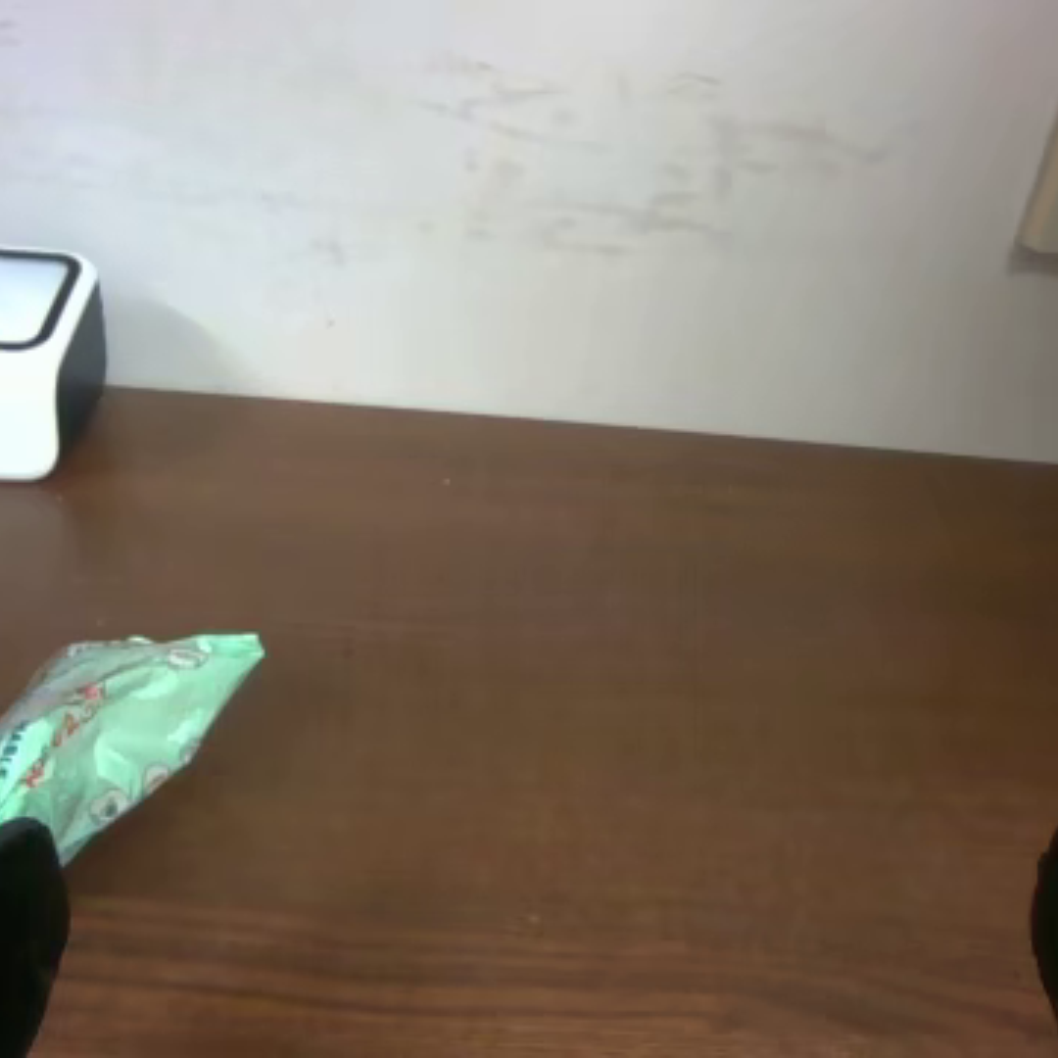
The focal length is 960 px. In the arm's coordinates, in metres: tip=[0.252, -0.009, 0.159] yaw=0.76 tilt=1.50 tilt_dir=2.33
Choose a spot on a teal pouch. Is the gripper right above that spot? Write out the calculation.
Teal pouch: pixel (104, 730)
Going straight down, the gripper lands: below the picture
Error right in the picture ≈ -0.121 m
Error up in the picture ≈ 0.155 m
Picture right, in the arm's axes = (cos(yaw), sin(yaw)) = (cos(0.76), sin(0.76)) = (0.725, 0.689)
Picture up, in the arm's axes = (-sin(yaw), cos(yaw)) = (-0.689, 0.725)
Move = error right * picture right + error up * picture up = -0.121 * (0.725, 0.689) + 0.155 * (-0.689, 0.725) = (-0.195, 0.029) m
Goal = tip + move = (0.252, -0.009) + (-0.195, 0.029) = (0.057, 0.020) m
Distance to move = sqrt((-0.195)^2 + 0.029^2) = 0.197 m
Lined up (within 0.02 m)? 0.197 >= 0.02, so no
